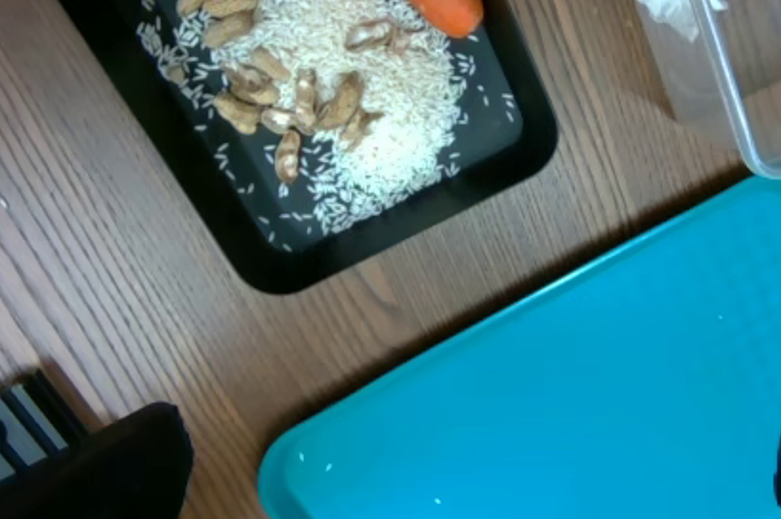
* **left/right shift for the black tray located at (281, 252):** left: 0.12 m
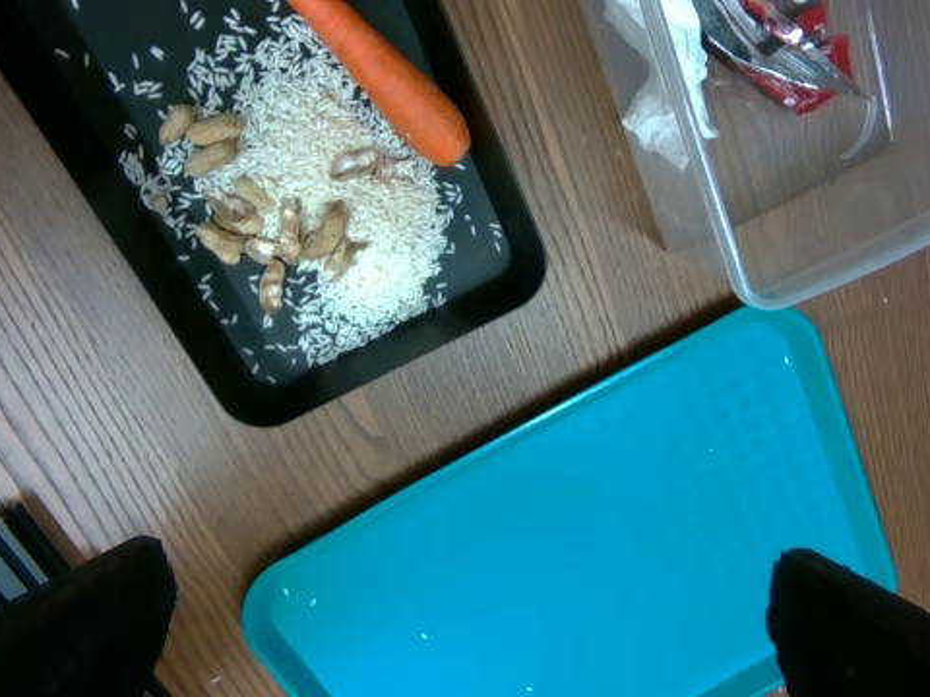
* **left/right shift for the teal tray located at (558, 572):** right: 0.06 m
